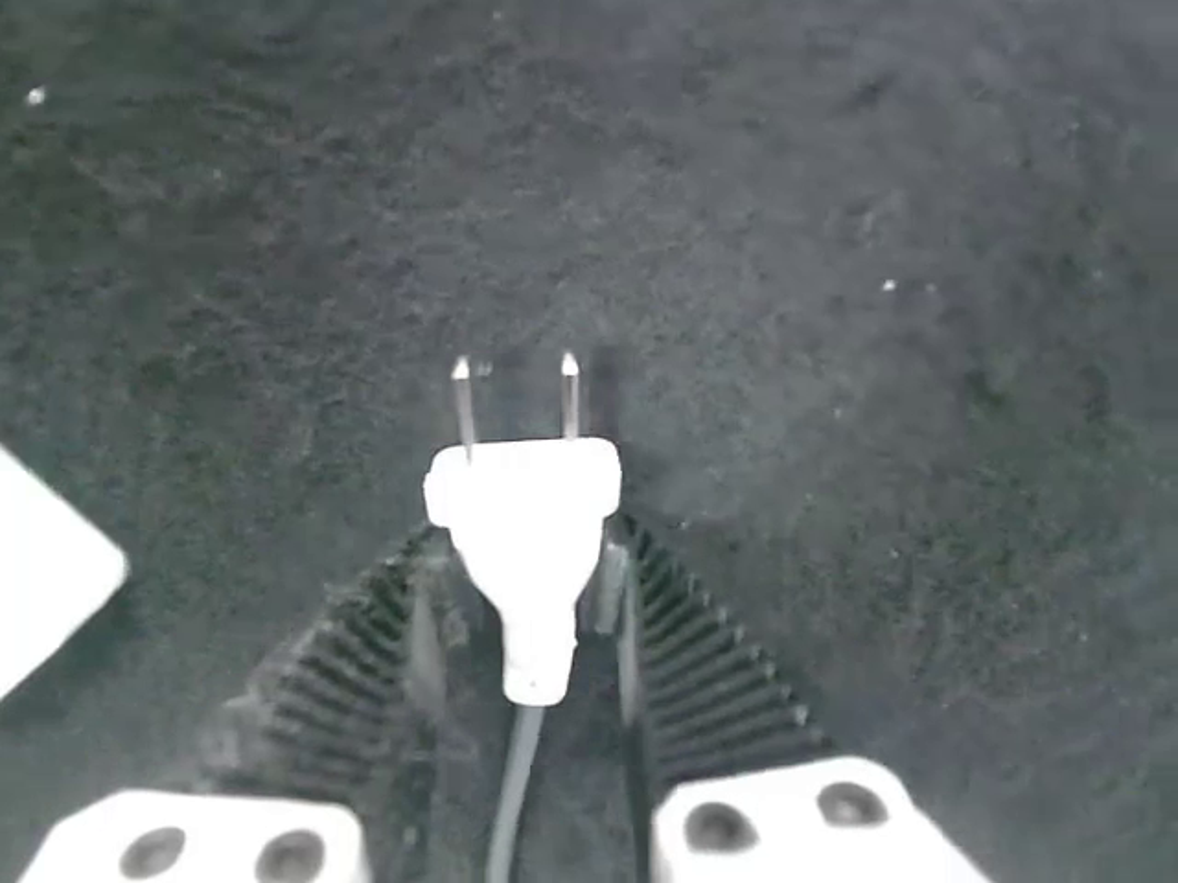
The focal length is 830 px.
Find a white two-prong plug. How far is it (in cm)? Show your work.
Position in the image: (525, 504)
Edges: (426, 497), (600, 544)
Apparent size = sqrt((600 - 426)**2 + (544 - 497)**2) = 180 px
True size ~ 2.4 cm
Distance from the camera = focal length * true size / apparent size = 830 * 2.4 / 180 = 11.1 cm
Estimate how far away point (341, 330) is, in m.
0.106
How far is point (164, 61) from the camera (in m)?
0.095
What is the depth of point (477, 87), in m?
0.097
